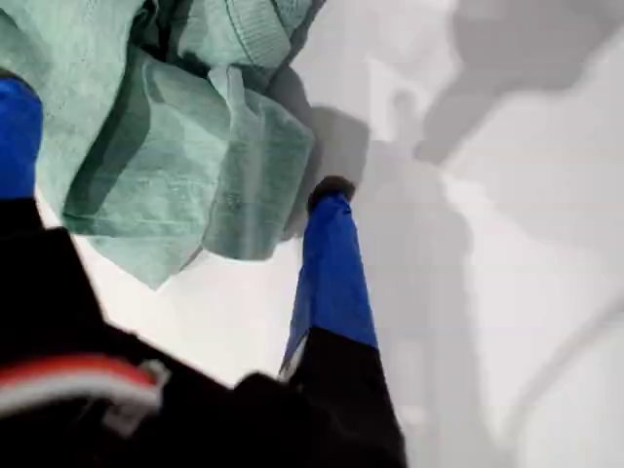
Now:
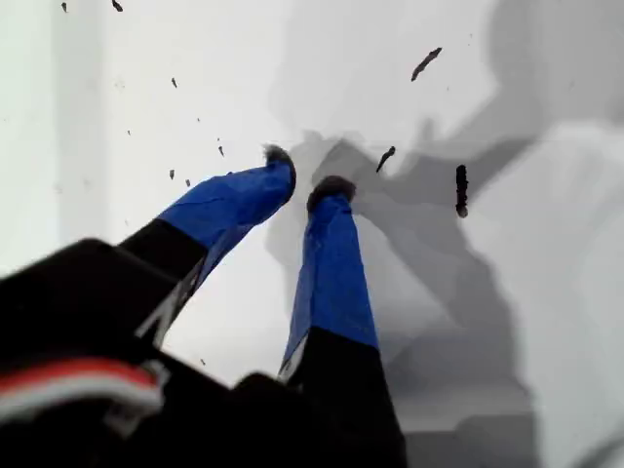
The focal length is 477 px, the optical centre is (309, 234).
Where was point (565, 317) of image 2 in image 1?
out of view
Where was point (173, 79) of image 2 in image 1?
out of view
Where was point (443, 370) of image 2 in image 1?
out of view
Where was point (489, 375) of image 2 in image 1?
out of view
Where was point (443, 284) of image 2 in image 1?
out of view
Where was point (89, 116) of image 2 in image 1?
out of view
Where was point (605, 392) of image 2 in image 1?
out of view
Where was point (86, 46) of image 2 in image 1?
out of view
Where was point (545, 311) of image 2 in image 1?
out of view
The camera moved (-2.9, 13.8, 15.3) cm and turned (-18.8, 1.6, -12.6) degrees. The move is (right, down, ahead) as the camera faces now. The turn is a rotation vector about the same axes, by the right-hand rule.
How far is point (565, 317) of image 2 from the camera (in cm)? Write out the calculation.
In image 1: out of view, so can't triangulate
Depth ≈ 16.8 cm
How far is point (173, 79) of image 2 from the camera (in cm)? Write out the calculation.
In image 1: out of view, so can't triangulate
Depth ≈ 21.6 cm
